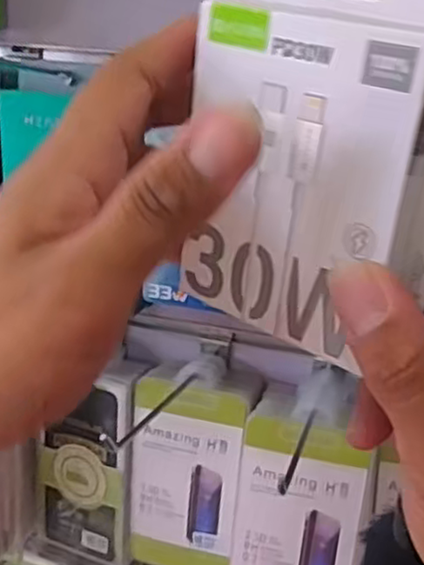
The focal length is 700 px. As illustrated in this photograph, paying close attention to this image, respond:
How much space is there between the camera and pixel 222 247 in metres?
0.24

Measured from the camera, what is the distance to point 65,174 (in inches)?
7.97

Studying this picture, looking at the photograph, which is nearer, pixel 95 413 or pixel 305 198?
pixel 305 198

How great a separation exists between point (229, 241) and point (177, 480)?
1.148 feet

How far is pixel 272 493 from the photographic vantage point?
0.49 metres

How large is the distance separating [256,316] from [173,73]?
0.278 ft

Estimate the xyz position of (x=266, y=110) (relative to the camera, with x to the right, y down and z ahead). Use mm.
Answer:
(17, -53, 216)

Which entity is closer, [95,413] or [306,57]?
[306,57]

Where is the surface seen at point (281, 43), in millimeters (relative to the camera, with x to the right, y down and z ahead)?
(21, -70, 207)

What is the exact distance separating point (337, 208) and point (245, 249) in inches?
1.59

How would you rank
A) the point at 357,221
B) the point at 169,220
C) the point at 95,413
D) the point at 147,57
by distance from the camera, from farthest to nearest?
the point at 95,413 > the point at 147,57 > the point at 357,221 > the point at 169,220

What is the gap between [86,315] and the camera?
0.18 m

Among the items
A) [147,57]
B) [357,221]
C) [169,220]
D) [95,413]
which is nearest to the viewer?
[169,220]

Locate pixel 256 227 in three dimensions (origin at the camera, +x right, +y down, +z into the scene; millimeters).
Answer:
(15, -18, 231)

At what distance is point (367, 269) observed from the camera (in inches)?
7.78

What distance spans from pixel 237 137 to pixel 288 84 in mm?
39

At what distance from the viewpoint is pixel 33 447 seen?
1.910ft

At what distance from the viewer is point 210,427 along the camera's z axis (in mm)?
523

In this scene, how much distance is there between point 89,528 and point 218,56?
0.46 meters

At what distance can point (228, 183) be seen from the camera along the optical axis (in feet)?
0.61

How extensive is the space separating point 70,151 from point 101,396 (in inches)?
14.27

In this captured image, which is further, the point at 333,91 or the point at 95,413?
the point at 95,413

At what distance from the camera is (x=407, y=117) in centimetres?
18.6
